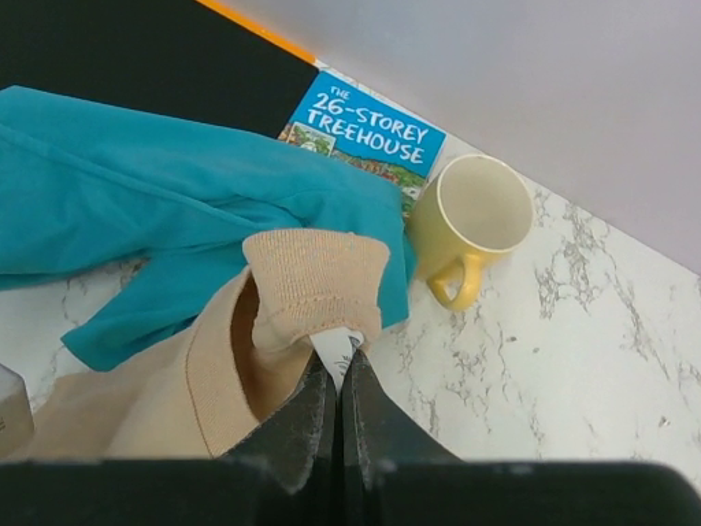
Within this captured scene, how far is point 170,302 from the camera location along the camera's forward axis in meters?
0.355

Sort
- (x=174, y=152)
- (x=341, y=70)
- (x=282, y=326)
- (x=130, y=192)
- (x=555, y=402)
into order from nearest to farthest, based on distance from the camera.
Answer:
(x=282, y=326), (x=130, y=192), (x=174, y=152), (x=555, y=402), (x=341, y=70)

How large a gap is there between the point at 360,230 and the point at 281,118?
0.480ft

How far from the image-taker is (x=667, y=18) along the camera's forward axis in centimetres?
37.3

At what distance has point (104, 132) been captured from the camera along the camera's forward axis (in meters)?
0.384

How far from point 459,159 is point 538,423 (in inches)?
9.30

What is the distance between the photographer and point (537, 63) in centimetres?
44.0

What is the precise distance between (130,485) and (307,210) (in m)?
0.358

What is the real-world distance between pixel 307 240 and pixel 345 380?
47 millimetres

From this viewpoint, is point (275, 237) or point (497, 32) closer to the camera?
point (275, 237)

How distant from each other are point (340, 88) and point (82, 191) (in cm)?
24.5

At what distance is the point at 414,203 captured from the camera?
0.462 meters

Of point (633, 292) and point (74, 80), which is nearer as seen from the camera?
point (74, 80)

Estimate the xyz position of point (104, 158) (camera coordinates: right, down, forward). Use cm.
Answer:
(-17.0, -7.2, 37.0)

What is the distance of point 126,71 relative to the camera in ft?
1.473

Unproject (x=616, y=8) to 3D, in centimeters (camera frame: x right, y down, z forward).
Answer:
(18.7, -17.8, 38.0)

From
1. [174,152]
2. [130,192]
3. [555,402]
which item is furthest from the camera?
[555,402]

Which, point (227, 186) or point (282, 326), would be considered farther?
point (227, 186)

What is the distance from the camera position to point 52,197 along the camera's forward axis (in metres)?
0.351

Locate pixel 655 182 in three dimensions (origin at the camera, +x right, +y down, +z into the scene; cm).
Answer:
(28.0, -7.3, 49.3)

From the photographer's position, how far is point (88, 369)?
1.210 ft

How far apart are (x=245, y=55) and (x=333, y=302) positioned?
0.406 metres

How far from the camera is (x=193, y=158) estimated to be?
385mm
